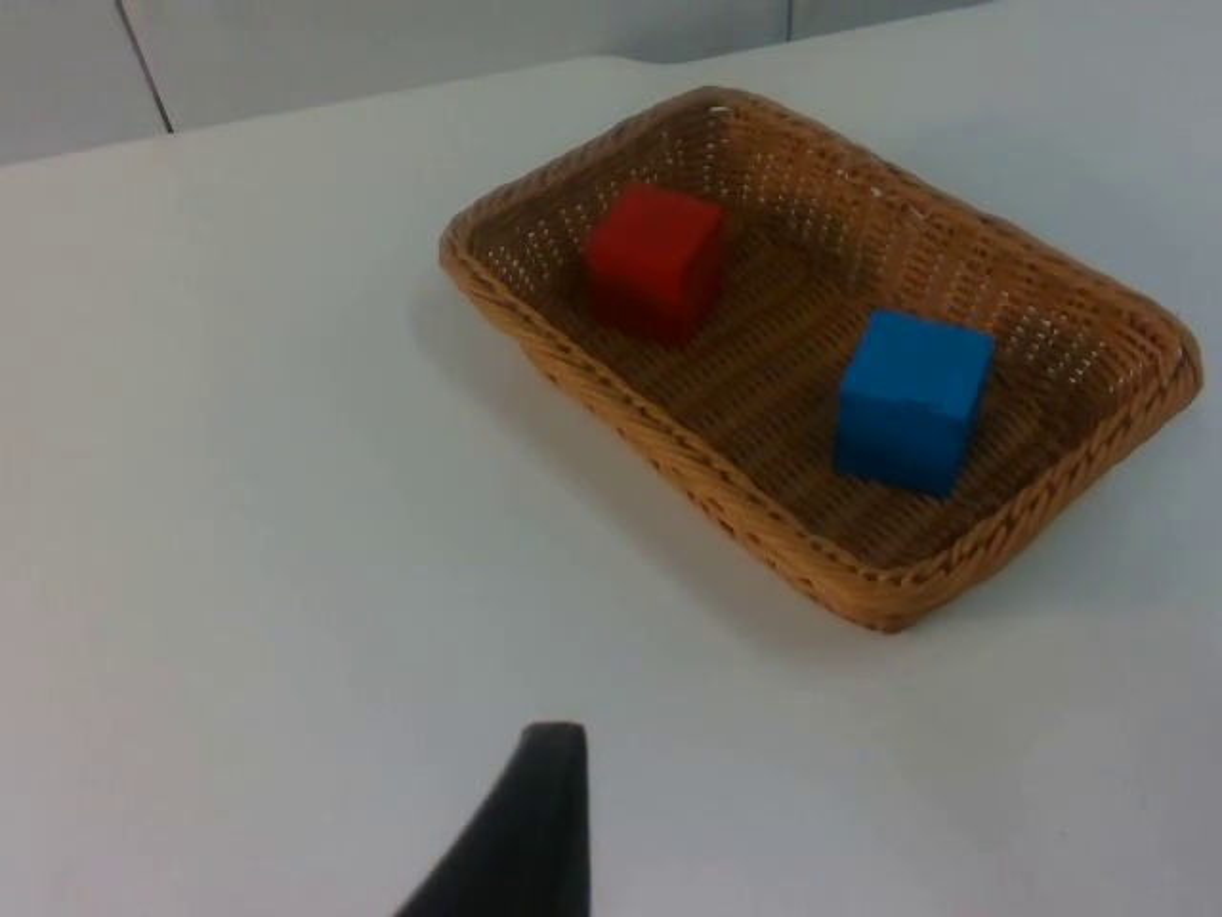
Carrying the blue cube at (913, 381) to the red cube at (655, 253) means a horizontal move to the left in the frame.
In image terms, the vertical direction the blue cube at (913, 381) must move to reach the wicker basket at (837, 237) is up.
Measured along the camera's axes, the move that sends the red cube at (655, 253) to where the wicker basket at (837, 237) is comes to 9.0 cm to the right, 1.7 cm up and 4.9 cm forward.
